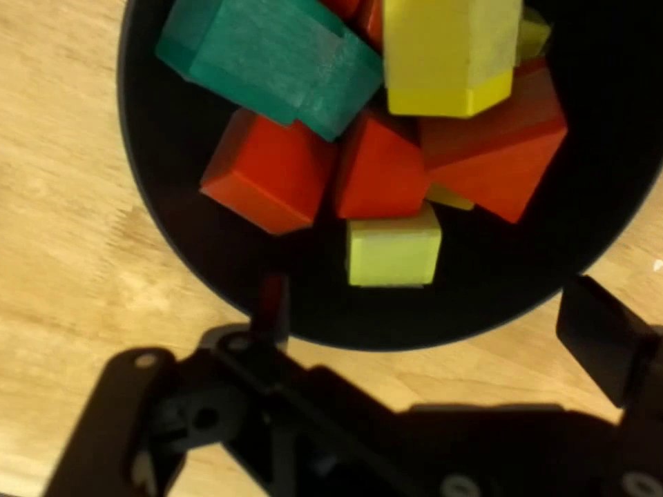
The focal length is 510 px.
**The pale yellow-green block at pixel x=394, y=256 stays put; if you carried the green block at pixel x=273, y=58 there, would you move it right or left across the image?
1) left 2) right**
2

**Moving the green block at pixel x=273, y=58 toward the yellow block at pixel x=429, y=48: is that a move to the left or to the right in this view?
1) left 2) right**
2

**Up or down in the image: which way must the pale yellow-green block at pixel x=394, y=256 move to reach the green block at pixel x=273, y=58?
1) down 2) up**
2

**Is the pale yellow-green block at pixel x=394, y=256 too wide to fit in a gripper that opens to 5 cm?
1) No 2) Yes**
1

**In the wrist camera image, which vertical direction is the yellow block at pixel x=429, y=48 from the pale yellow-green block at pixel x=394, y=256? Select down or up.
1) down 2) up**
2

